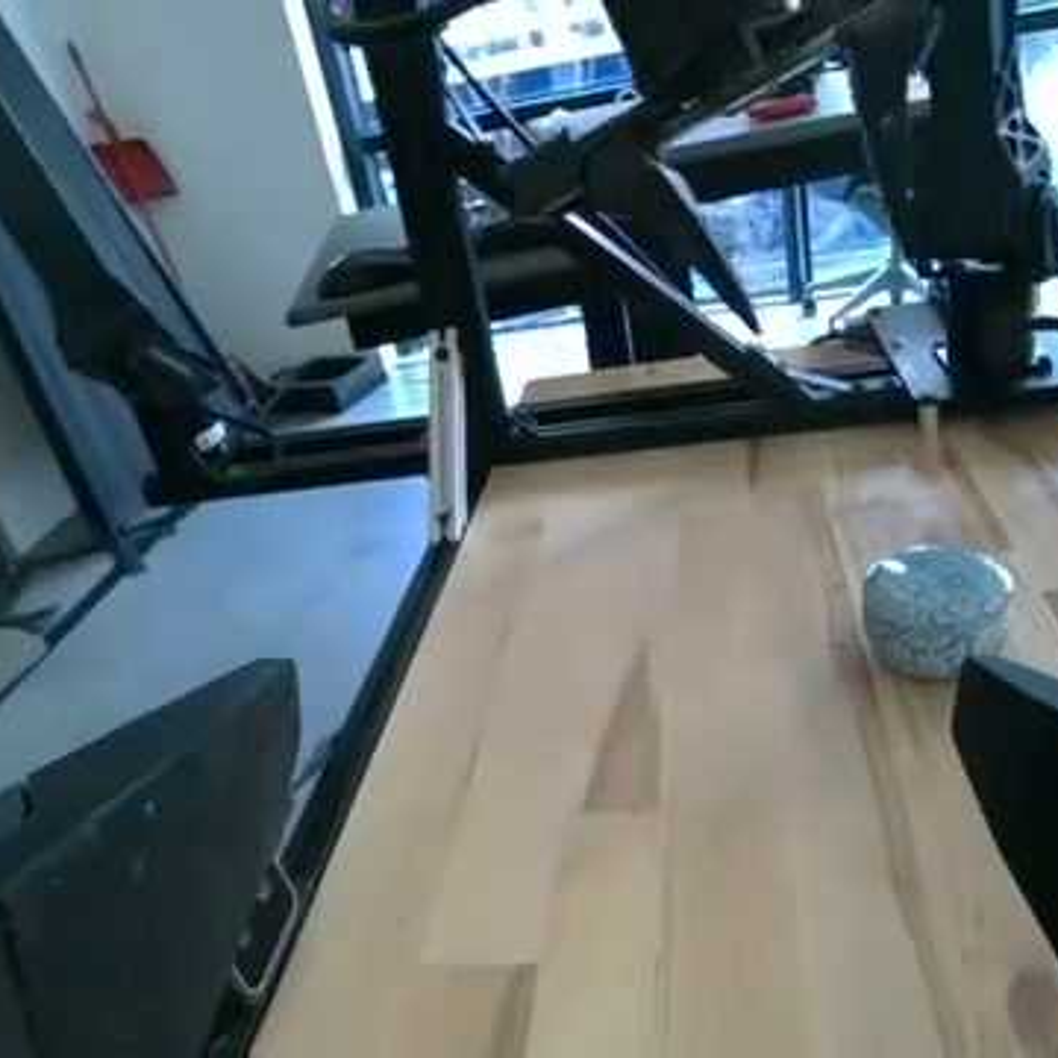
Does the pale blue patterned holder measure less than 100mm from side to side? Return a boolean.
Answer:
True
Estimate depth: the pale blue patterned holder. (Unit: millimeters)
Answer:
408
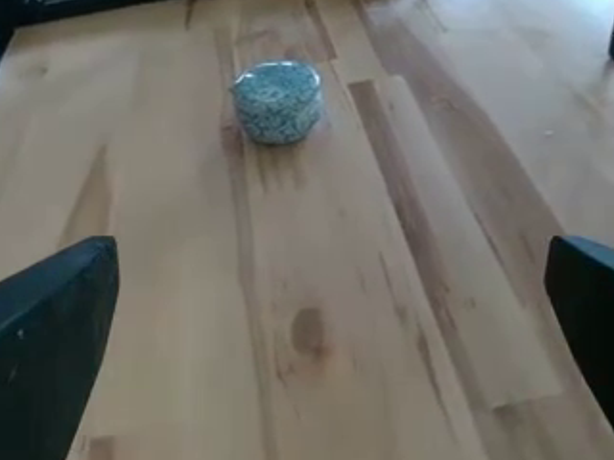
Estimate depth: the pale blue patterned holder. (Unit: millimeters)
Answer:
429
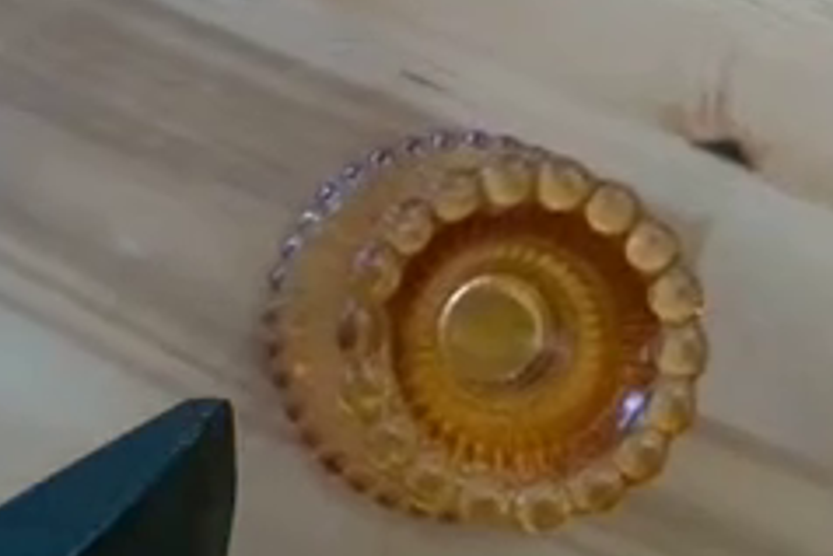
Estimate depth: the amber candle stick holder. (Unit: millimeters)
Answer:
204
